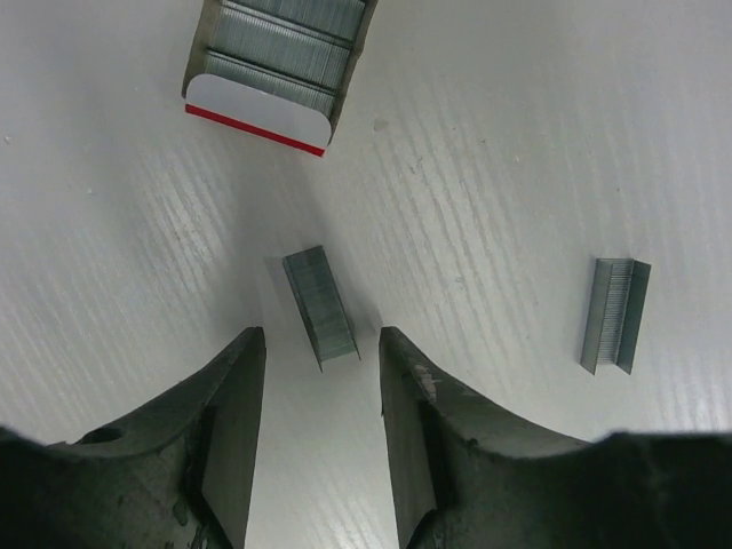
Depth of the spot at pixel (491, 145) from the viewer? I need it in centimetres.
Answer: 14.7 cm.
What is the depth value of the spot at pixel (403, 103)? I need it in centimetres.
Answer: 14.0 cm.
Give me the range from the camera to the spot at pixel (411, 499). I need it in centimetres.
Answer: 9.4 cm.
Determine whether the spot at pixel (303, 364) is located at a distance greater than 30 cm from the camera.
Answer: No.
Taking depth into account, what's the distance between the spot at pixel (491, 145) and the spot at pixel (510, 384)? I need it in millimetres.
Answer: 77 mm.
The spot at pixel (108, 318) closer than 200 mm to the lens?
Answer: Yes.
